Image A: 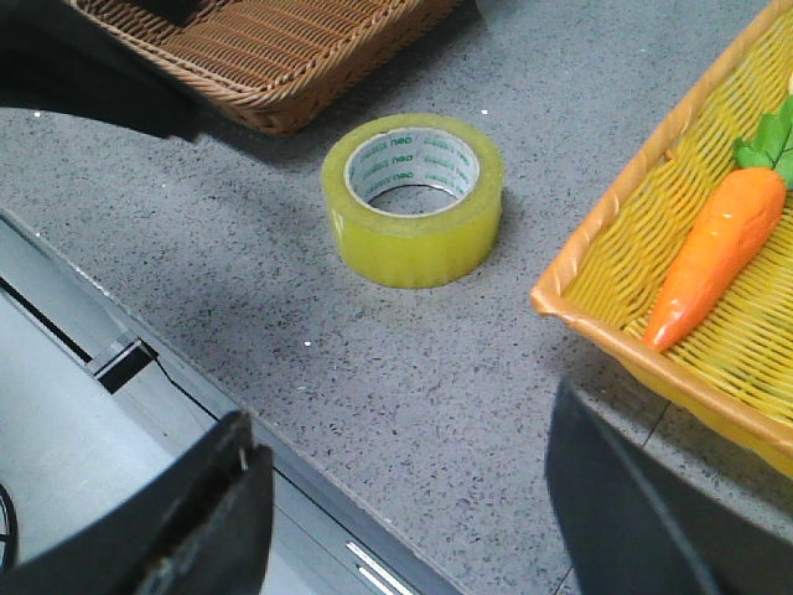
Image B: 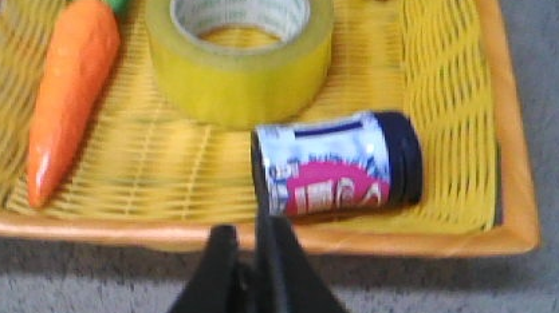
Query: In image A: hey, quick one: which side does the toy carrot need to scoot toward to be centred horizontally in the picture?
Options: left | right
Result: left
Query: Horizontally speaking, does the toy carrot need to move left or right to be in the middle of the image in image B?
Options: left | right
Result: right
